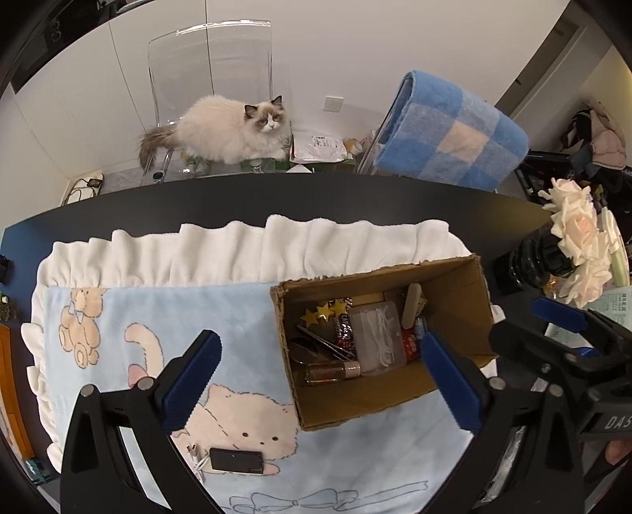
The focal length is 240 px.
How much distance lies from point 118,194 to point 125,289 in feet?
0.623

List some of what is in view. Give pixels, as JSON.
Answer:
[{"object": "white cable", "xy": [196, 459]}]

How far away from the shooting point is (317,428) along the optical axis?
0.453 ft

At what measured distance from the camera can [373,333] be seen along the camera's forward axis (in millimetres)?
288

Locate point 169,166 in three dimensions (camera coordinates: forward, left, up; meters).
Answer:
(0.699, 0.548, 0.340)

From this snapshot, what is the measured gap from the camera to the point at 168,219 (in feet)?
1.018

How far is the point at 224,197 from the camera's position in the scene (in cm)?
33.7

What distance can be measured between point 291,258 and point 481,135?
1.906 feet

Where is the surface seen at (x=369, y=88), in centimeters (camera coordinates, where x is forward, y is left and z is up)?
(90.5, -22.6, 80.4)

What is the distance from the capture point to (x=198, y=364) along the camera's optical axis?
0.279ft

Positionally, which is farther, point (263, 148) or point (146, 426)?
point (263, 148)

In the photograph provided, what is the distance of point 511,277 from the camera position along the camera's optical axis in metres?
0.341

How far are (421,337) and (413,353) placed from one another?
0.025 m

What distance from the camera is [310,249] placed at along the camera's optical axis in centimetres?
30.7

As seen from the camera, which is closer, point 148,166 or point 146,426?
point 146,426

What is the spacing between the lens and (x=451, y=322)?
252mm

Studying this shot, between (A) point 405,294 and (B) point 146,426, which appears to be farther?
(A) point 405,294

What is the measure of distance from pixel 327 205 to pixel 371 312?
17.0 cm
